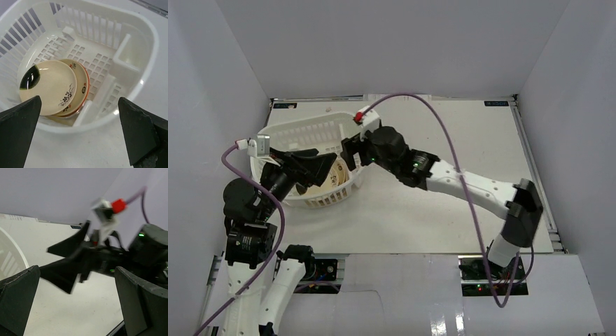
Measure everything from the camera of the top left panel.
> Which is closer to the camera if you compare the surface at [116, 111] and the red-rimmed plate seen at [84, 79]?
The surface at [116, 111] is closest.
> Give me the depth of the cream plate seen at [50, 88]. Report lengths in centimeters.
38.1 cm.
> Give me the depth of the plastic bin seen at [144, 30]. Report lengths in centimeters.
I'd say 32.7 cm.
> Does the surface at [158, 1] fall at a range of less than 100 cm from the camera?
yes
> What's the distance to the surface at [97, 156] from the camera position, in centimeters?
Close to 36.7 cm.
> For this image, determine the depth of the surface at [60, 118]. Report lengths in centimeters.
The surface at [60, 118] sits about 36.4 cm away.
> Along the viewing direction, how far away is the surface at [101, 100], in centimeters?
41.8 cm from the camera.
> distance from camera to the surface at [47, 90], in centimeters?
About 37.8 cm.
